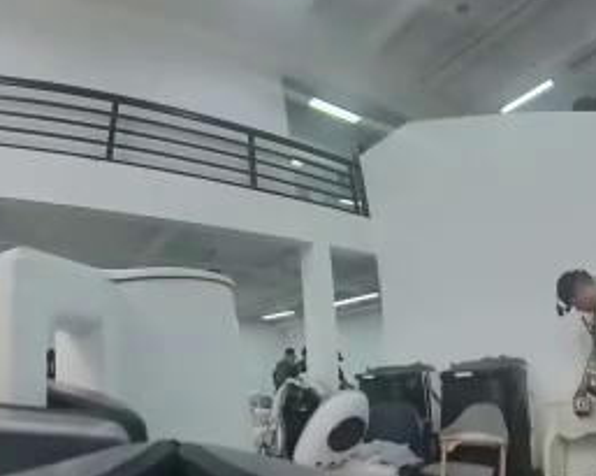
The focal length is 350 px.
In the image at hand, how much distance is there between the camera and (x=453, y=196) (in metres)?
3.314

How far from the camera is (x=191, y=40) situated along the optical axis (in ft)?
12.503

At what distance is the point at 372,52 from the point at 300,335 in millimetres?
4355

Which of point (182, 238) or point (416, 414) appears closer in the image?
point (416, 414)

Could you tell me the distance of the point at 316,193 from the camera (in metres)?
4.067

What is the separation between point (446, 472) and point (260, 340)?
12.418 feet

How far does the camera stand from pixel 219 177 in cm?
346.6

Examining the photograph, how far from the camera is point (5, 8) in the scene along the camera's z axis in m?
2.585

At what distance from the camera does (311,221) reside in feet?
12.309

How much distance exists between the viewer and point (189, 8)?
3701mm

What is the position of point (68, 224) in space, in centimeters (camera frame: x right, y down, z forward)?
(-219.5, -17.9, 291.5)

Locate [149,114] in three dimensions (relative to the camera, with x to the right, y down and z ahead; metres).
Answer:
(-1.408, -1.261, 3.195)

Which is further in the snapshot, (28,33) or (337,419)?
(28,33)

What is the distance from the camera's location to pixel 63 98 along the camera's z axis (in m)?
2.720

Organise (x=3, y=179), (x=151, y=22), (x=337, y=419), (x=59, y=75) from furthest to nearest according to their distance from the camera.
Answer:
(x=151, y=22), (x=59, y=75), (x=3, y=179), (x=337, y=419)

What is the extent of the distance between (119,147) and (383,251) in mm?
2863

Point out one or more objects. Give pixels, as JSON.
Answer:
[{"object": "kettle", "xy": [135, 344]}]

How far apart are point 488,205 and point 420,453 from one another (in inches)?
79.88
